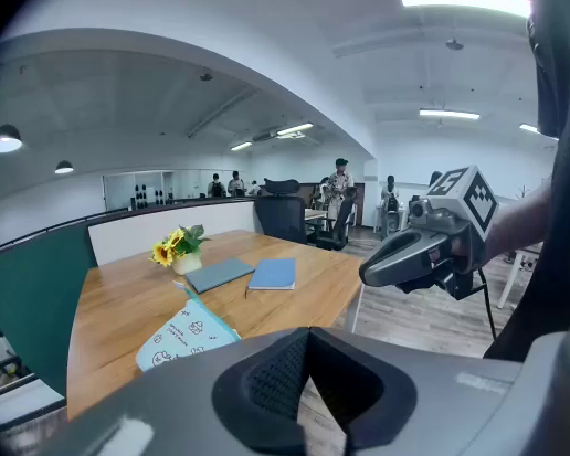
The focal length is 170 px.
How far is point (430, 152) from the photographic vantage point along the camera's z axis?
9.588ft

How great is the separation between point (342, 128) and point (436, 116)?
2451 mm

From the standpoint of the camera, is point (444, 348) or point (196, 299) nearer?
point (196, 299)

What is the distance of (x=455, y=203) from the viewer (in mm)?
122

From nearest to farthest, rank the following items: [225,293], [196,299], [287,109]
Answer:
1. [196,299]
2. [225,293]
3. [287,109]

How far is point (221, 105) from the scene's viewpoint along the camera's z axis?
3.621m

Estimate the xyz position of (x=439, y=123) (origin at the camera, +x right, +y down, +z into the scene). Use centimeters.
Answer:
(339.4, -257.0, 256.9)

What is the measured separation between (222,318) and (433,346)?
149.2cm

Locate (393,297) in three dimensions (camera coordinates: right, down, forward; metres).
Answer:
(1.137, 0.730, 1.435)

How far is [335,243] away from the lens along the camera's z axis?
1.838m

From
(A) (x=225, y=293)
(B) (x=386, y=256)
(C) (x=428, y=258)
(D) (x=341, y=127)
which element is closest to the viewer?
(C) (x=428, y=258)

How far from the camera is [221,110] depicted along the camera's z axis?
3.765 m

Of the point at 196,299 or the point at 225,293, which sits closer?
the point at 196,299

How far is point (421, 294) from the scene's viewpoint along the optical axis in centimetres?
141.2

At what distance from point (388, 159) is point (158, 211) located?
4.648m

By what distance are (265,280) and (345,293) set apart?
25.7 cm

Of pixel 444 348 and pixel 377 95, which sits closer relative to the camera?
pixel 444 348

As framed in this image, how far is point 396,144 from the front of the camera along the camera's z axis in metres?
3.454

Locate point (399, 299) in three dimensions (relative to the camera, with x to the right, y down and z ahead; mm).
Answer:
(1180, 743, 1390)

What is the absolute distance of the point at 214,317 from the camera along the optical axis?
31.8cm

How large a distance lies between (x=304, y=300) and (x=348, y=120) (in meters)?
3.125

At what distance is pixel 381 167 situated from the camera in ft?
12.494

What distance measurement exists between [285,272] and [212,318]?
0.309 m
